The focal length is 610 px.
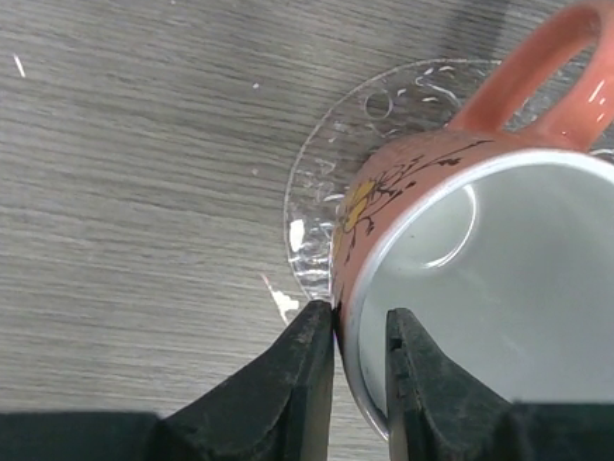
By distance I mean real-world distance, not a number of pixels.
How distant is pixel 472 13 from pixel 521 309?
4.22 inches

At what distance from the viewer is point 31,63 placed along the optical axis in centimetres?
20.7

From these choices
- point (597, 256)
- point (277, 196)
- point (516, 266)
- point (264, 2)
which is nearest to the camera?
point (597, 256)

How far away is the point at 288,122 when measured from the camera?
22.0cm

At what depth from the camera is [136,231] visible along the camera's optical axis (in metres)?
0.227

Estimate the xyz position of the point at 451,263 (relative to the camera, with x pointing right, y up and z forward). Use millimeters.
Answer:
(52, -12, 215)

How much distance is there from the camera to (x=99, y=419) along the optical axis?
1.40 inches

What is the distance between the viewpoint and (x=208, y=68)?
212 mm

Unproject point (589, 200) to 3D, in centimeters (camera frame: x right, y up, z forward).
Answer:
(6.8, 0.7, 14.1)

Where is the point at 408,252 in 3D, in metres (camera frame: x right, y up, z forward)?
(0.037, -0.008, 0.218)

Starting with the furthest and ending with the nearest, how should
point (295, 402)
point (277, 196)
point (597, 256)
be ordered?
point (277, 196), point (597, 256), point (295, 402)

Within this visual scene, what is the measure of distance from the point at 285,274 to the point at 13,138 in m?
0.105

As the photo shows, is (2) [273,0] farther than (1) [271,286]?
No

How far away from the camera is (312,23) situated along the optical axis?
0.690ft

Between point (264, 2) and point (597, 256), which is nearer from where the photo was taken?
point (597, 256)

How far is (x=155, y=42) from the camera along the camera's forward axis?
20.8cm

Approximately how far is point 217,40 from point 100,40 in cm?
3.7

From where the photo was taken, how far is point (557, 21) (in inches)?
6.29

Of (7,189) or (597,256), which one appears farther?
(7,189)

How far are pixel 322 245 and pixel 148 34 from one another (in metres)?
0.095

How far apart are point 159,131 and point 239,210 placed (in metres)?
0.039

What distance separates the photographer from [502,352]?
176mm

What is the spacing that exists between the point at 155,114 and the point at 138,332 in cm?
8.3
